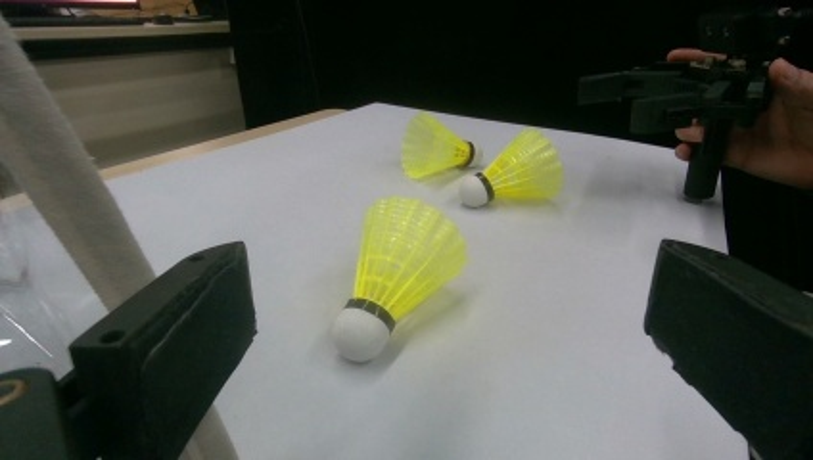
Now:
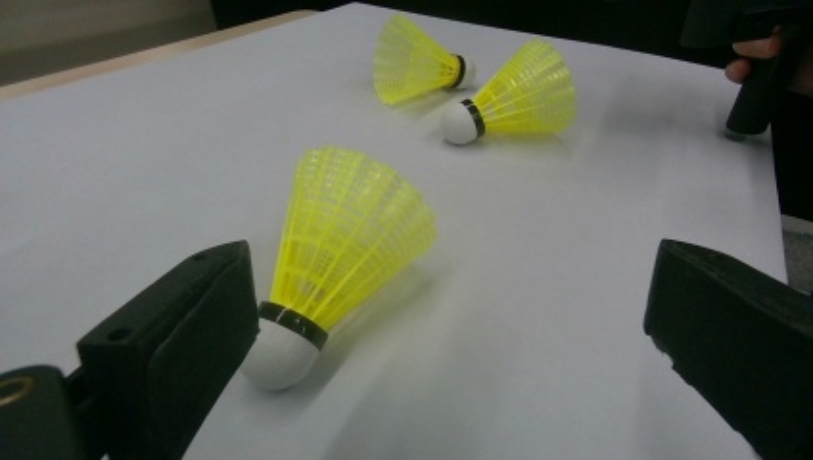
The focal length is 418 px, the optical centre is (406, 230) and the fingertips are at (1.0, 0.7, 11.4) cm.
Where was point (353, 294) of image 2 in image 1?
[413, 295]
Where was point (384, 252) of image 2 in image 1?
[433, 266]
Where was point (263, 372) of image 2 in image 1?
[352, 345]
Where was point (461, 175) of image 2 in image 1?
[477, 228]
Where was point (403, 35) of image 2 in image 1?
[425, 127]
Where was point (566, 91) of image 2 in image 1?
[555, 165]
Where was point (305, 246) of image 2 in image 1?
[380, 261]
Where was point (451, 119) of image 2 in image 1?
[467, 188]
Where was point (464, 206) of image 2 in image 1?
[483, 249]
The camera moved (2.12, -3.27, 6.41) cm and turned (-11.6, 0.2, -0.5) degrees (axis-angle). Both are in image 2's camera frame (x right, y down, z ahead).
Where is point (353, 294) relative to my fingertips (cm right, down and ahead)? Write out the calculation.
Same point in image 1: (413, 295)
Lens distortion: small
Without the rotation = (413, 295) rotated by (11.6, -0.2, 0.5) degrees = (411, 210)
Shift in y = 210 - 294 = -84 px
Pixels from centre = 210 - 230 = -20 px
Depth = (focal length * move down - pixels from centre * move ahead) / shift = (418 * (-3.27) - (-20) * 6.41) / (-84) = (-1366.86 - (-128.2)) / (-84) = -1238.66 / (-84) = 14.7 cm
Right of the camera = (x - centre x) * depth / focal length = (353 - 406) * 14.7 / 418 = -1.9 cm
Down from the camera = (y - centre y) * depth / focal length = (294 - 230) * 14.7 / 418 = 2.3 cm
From the fingertips = (right, down, depth) - fingertips = (-1.9, 2.3, 14.7) - (1.0, 0.7, 11.4) = (-2.9, 1.6, 3.3) cm
Would closing now pinch that exact spot? no
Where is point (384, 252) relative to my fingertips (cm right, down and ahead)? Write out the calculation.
Same point in image 1: (433, 266)
Lens distortion: small
Without the rotation = (433, 266) rotated by (11.6, -0.2, 0.5) degrees = (432, 181)
Shift in y = 181 - 252 = -71 px
Pixels from centre = 181 - 230 = -49 px
Depth = (focal length * move down - pixels from centre * move ahead) / shift = (418 * (-3.27) - (-49) * 6.41) / (-71) = (-1366.86 - (-314.09)) / (-71) = -1052.77 / (-71) = 14.8 cm
Right of the camera = (x - centre x) * depth / focal length = (384 - 406) * 14.8 / 418 = -0.8 cm
Down from the camera = (y - centre y) * depth / focal length = (252 - 230) * 14.8 / 418 = 0.8 cm
From the fingertips = (right, down, depth) - fingertips = (-0.8, 0.8, 14.8) - (1.0, 0.7, 11.4) = (-1.8, 0.1, 3.4) cm
Would closing now pinch that exact spot? no
